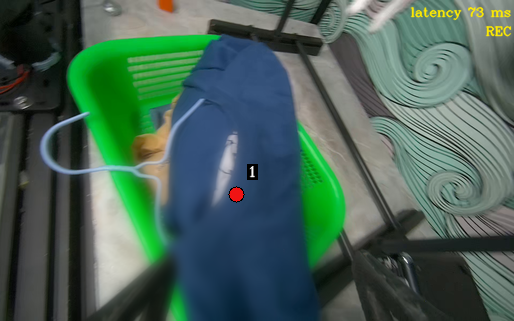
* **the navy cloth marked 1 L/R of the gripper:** left
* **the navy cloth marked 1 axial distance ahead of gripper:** 3.9 inches
